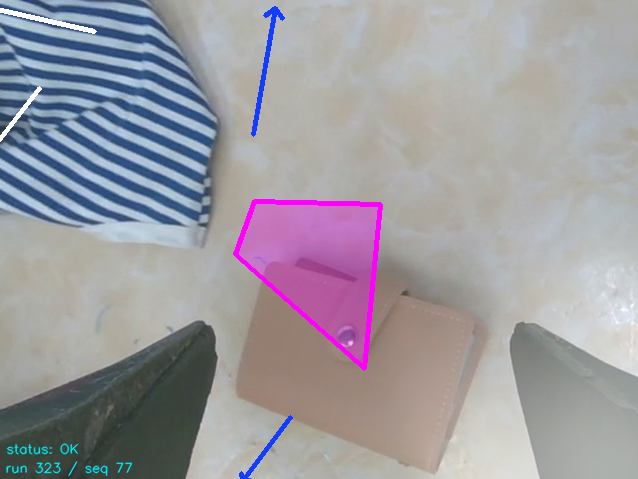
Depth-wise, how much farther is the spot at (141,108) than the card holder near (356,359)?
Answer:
2.2 inches
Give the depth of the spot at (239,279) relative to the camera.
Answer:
11.4 inches
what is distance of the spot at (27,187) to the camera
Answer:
12.0 inches
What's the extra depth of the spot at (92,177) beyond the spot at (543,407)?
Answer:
7.2 inches
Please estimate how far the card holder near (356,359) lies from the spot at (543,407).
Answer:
5.0 inches
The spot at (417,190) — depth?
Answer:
10.2 inches
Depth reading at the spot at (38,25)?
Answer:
11.7 inches
